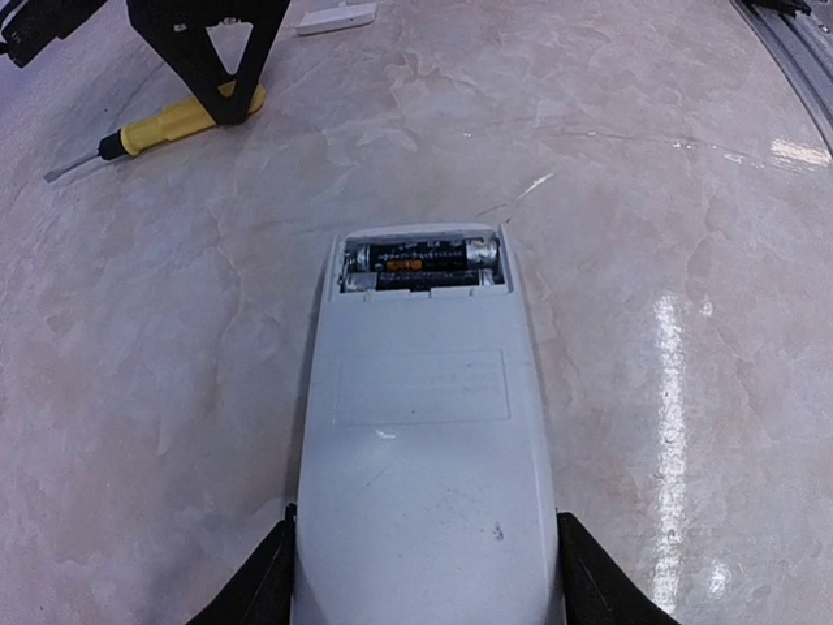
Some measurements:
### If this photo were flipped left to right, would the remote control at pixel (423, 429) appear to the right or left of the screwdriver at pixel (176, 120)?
Left.

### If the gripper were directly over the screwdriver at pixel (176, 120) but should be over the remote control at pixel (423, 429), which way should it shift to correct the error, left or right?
Right.

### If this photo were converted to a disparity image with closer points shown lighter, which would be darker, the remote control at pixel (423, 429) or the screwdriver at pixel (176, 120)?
The screwdriver.

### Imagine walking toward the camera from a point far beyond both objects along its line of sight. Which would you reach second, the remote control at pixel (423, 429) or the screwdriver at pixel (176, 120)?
The remote control.

